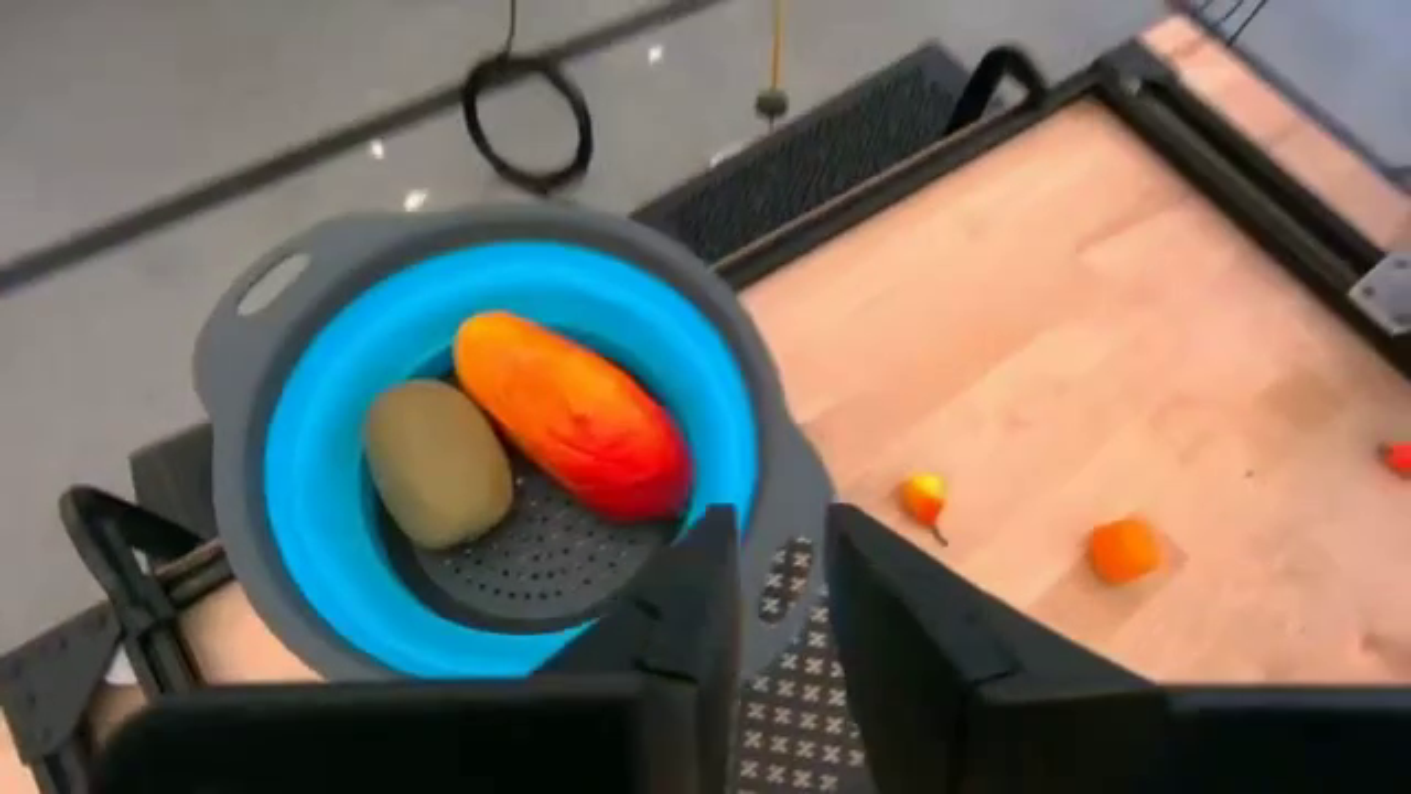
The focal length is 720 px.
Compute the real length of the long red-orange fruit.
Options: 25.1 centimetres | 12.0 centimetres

12.0 centimetres

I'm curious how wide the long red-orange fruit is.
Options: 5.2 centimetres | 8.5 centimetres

5.2 centimetres

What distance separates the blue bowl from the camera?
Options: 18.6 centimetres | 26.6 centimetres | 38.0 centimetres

26.6 centimetres

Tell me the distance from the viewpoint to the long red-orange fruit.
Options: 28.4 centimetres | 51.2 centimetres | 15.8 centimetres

28.4 centimetres

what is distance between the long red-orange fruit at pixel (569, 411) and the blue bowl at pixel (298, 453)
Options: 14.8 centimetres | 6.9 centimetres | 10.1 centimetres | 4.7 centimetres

10.1 centimetres

